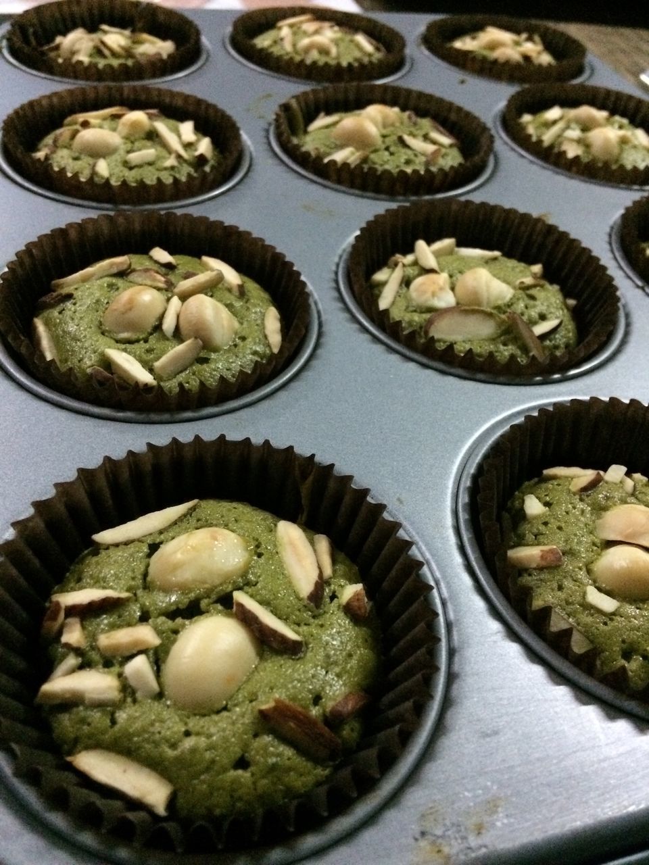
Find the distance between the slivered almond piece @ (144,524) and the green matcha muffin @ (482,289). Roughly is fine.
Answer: approximately 10 cm
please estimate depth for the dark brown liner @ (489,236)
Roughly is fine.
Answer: approximately 27 cm
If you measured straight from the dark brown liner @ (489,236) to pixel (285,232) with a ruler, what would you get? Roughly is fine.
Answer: approximately 5 cm
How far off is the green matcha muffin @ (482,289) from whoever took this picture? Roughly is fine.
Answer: approximately 24 cm
